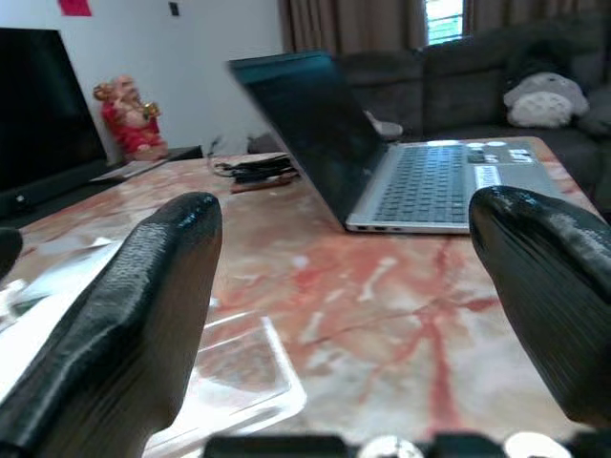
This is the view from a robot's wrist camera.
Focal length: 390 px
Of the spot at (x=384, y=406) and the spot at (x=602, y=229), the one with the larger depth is the spot at (x=384, y=406).
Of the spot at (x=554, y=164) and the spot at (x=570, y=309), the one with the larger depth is the spot at (x=554, y=164).
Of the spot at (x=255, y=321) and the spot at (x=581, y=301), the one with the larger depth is the spot at (x=255, y=321).
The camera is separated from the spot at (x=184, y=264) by 2.8 inches.
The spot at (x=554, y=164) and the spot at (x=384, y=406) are 19.0 inches apart.
